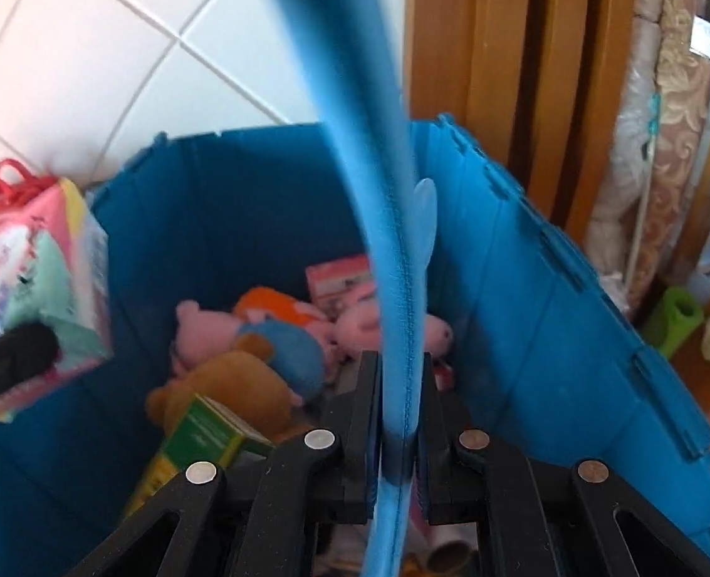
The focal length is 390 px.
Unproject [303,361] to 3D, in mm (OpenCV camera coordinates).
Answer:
(-51, 71, 370)

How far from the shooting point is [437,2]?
482 millimetres

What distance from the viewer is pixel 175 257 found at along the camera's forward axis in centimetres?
43.1

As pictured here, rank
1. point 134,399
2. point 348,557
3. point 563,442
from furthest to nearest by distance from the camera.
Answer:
point 134,399 → point 348,557 → point 563,442

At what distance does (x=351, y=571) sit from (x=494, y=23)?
0.74 meters

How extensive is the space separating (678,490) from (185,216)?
0.54 metres

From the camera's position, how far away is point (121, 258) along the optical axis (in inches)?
12.61

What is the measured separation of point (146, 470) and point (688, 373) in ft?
4.02

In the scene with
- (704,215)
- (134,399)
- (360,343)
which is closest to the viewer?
(134,399)

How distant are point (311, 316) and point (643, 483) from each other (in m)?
0.40

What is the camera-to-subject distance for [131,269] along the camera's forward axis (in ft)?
1.10

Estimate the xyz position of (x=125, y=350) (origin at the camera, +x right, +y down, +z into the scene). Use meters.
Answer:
(-0.214, 0.060, 0.311)

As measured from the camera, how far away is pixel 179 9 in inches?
19.88

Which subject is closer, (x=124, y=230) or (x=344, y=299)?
(x=124, y=230)

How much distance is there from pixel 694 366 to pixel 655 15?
3.021 ft

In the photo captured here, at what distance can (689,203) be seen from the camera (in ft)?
2.42

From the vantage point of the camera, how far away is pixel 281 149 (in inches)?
18.07

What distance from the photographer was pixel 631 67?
1.802ft

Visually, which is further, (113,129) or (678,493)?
(113,129)

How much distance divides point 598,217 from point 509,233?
673 millimetres

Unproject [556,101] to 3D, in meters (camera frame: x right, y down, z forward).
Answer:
(0.366, -0.342, 0.576)

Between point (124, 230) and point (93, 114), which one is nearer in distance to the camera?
point (124, 230)

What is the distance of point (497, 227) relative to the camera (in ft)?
0.96
